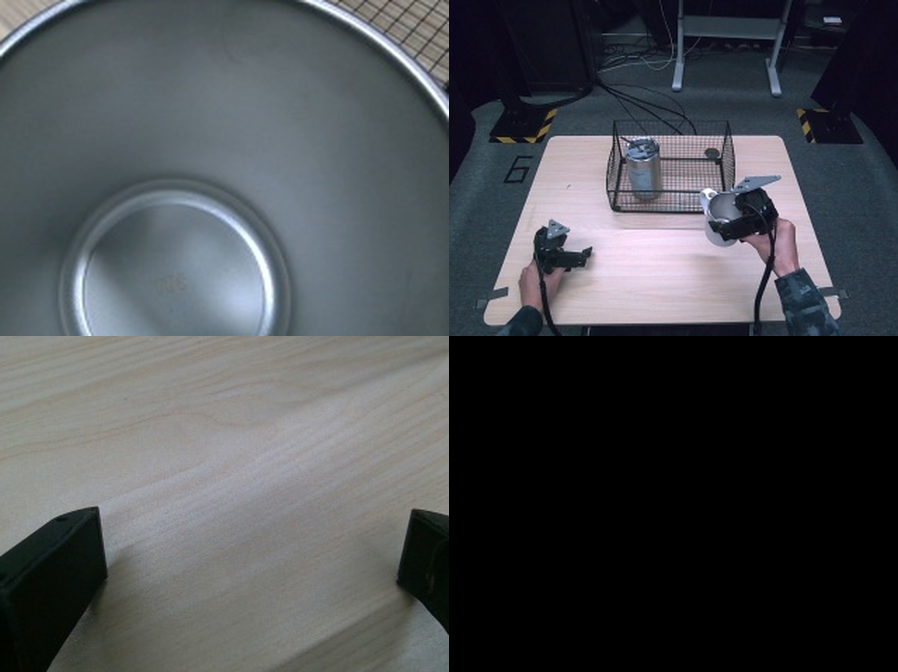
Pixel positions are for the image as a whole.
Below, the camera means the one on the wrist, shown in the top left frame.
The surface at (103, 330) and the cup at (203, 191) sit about 3.9 cm from each other.
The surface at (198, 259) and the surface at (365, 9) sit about 29.4 cm from each other.
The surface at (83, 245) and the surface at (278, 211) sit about 4.4 cm from each other.
